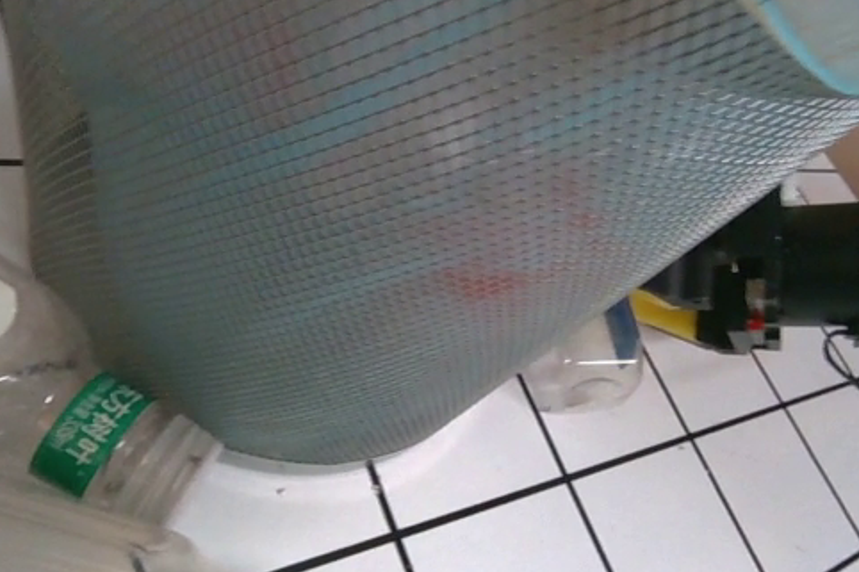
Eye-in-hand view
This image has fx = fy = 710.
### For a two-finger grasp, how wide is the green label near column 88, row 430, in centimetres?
1.9

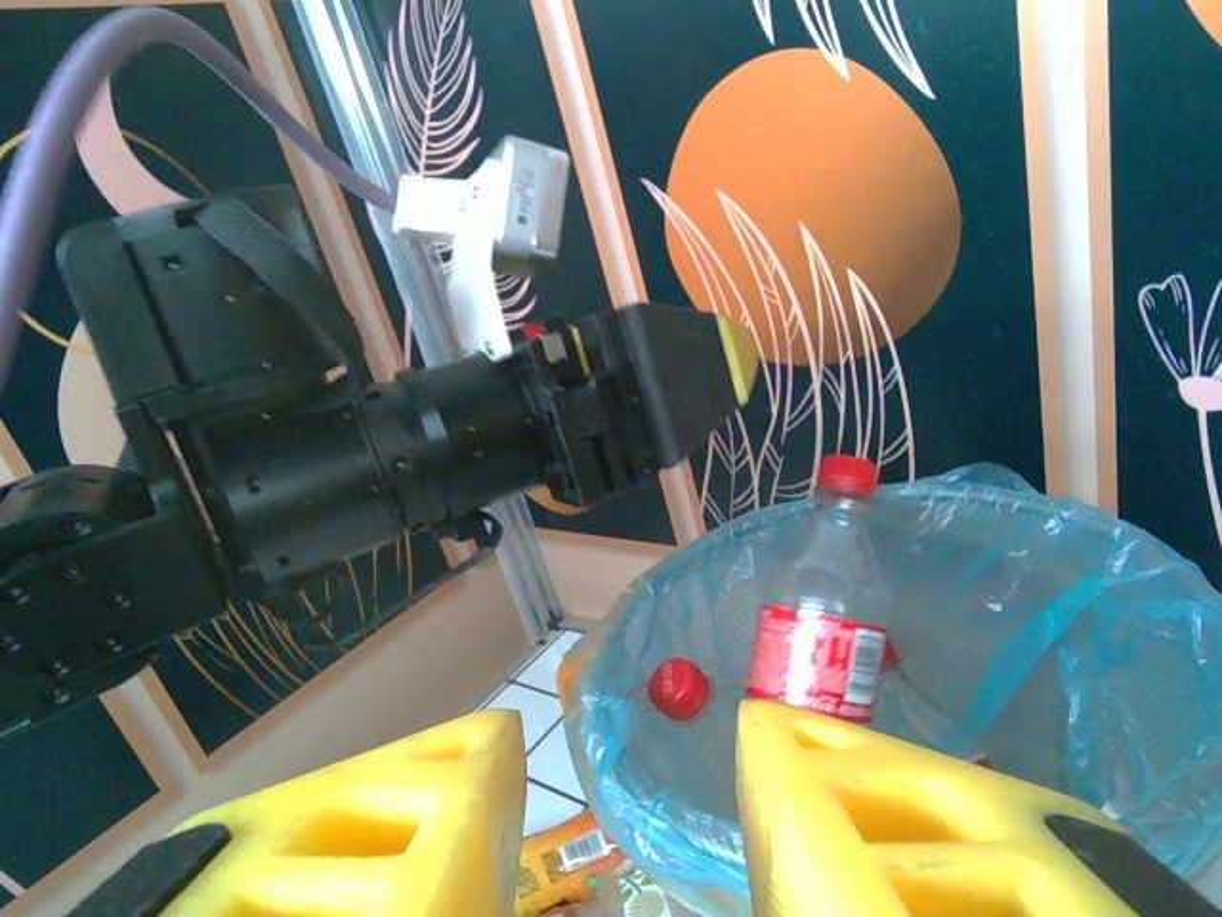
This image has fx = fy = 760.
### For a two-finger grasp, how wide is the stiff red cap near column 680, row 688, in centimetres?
3.1

